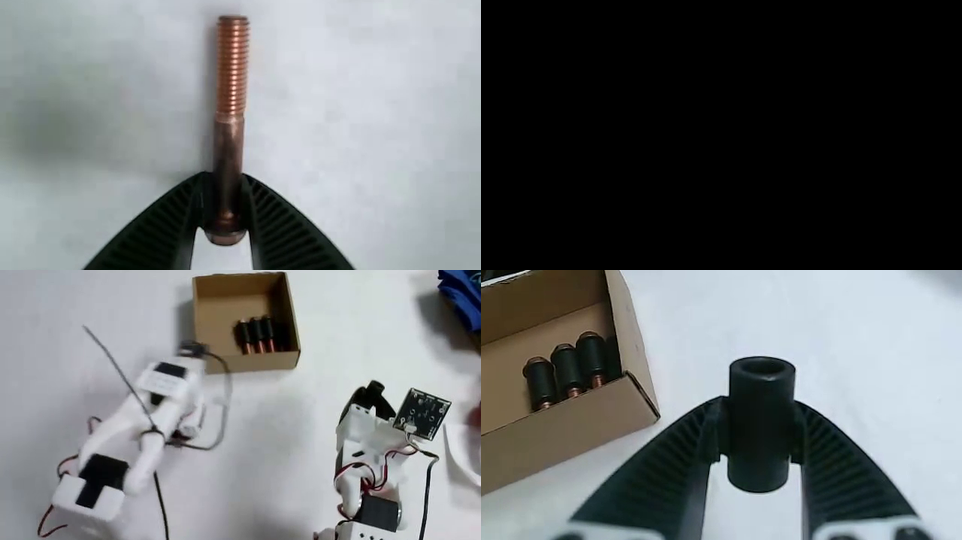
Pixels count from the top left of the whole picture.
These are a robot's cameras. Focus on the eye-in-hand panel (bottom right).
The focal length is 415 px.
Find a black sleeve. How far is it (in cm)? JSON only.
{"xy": [761, 433], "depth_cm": 12.8}
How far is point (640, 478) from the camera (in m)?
0.095
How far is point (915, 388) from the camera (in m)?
0.254
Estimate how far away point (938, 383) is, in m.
0.253
